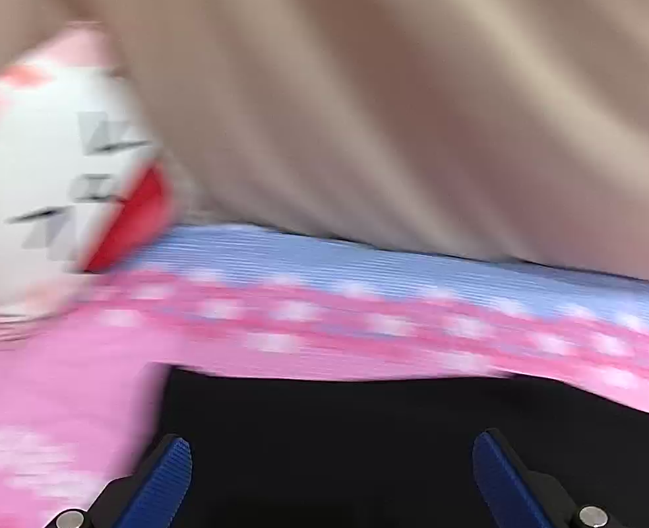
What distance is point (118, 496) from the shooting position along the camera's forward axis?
0.238 feet

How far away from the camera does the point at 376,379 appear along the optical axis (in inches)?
14.41

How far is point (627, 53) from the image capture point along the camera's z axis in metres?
0.270

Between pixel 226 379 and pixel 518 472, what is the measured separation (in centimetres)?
28.6

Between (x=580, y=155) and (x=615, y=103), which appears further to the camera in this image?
(x=580, y=155)

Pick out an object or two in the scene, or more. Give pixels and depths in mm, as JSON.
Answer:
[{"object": "white cat-face cushion", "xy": [69, 169], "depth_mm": 405}]

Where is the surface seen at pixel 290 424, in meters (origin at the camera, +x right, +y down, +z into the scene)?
(-0.027, 0.123, 0.295)

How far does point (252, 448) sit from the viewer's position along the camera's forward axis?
0.904 feet

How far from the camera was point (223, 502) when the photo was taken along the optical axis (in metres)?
0.240

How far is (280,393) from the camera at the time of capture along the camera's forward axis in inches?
12.79

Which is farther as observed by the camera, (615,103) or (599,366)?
(599,366)

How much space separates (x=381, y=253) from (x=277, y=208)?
156 mm

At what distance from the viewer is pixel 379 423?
0.974ft

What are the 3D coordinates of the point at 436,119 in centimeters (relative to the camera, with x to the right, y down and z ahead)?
(11.5, -15.4, 39.4)

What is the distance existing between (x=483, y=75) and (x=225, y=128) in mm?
310

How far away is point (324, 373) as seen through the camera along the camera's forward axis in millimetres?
371

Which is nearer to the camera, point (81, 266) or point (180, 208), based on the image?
point (81, 266)

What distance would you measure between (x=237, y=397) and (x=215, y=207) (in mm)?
360
